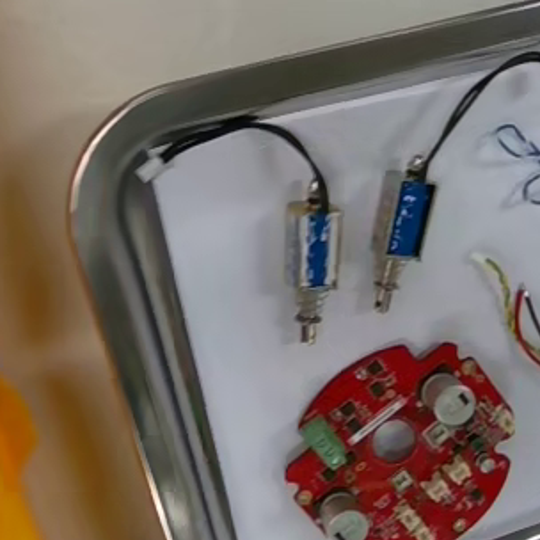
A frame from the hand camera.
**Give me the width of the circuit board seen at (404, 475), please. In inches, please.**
About 3.6 inches

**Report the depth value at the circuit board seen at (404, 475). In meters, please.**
About 0.281 meters

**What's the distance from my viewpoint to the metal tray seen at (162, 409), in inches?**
About 9.1 inches

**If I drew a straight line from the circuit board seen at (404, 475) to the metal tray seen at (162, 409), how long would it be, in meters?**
About 0.111 meters

